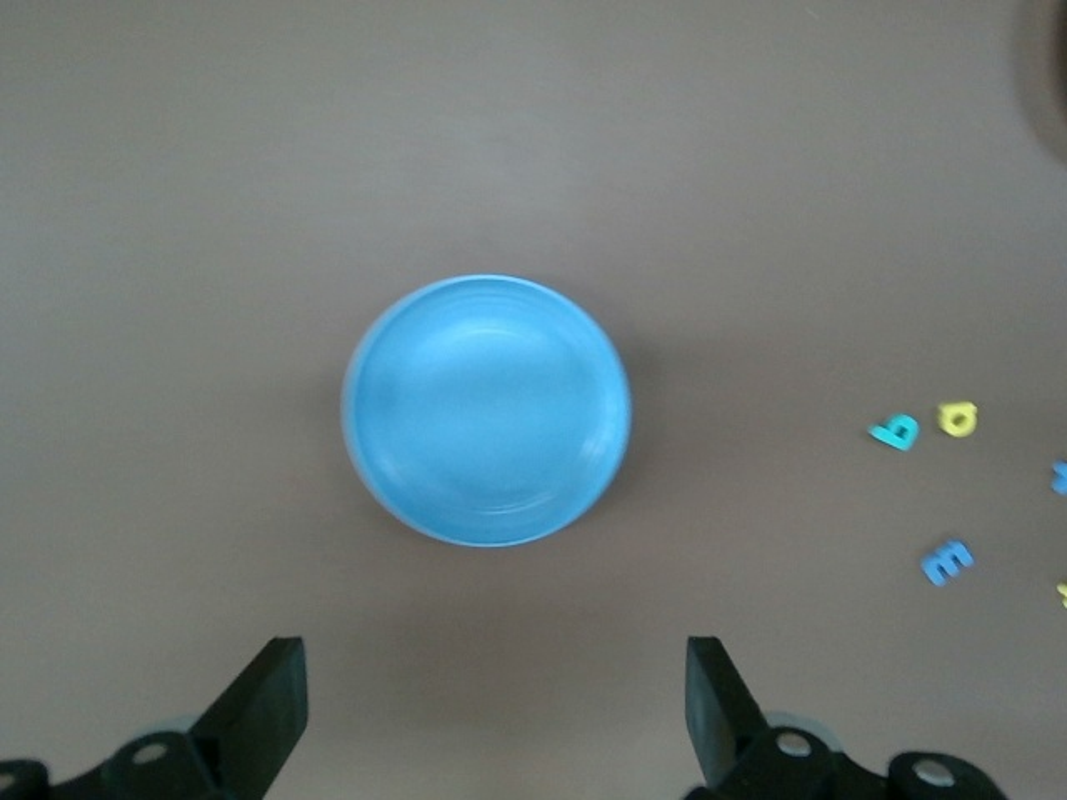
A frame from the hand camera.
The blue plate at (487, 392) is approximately 20cm in width.
